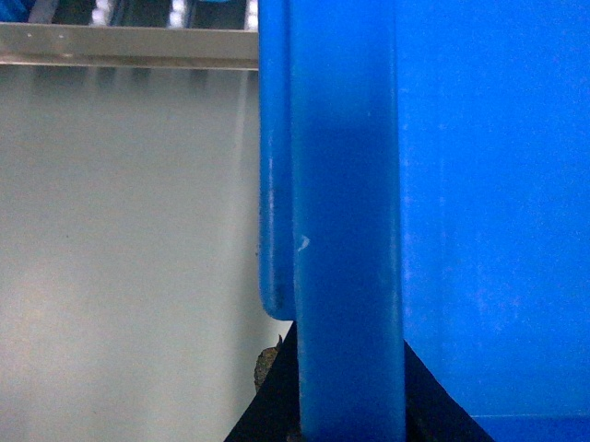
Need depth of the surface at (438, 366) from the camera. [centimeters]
approximately 21 centimeters
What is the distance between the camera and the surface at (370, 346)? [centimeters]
approximately 6 centimeters
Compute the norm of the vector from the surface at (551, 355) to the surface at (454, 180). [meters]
approximately 0.12 meters
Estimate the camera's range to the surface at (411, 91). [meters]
approximately 0.22 meters
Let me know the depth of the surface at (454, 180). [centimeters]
approximately 22 centimeters
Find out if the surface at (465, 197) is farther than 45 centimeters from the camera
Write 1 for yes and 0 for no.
0
